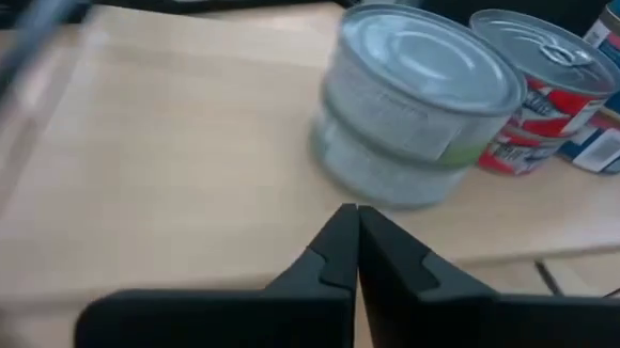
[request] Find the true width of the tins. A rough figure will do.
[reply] ~8 cm
